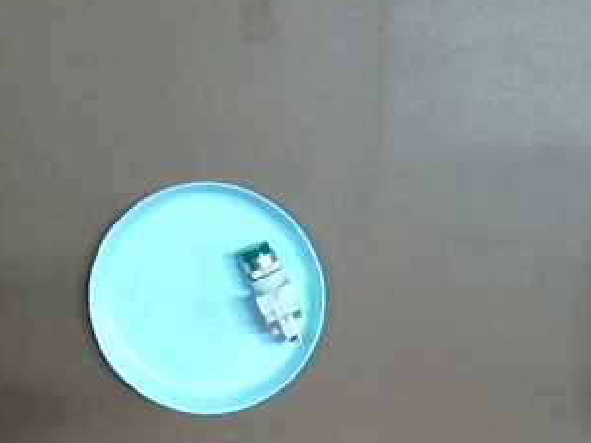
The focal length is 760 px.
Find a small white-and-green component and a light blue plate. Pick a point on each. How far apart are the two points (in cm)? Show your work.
Small white-and-green component: at (274, 293), depth ≈ 57.3 cm
Light blue plate: at (184, 336), depth ≈ 61.0 cm
Difference in the image plane ≈ 7.8 cm
Depth difference = 61.0 - 57.3 = 3.7 cm
Total distance = √(difference in the image plane² + depth difference²) = √(7.8² + 3.7²) = 8.6 cm
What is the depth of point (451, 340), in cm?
61.7
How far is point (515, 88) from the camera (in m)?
0.571
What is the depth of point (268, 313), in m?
0.575
